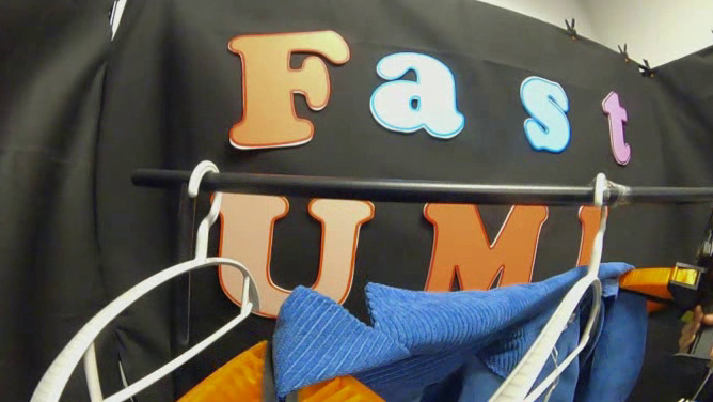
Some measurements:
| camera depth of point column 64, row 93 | 0.46 m |
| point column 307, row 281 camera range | 0.68 m |
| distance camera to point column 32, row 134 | 0.38 m |
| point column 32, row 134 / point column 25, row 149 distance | 0.04 m |
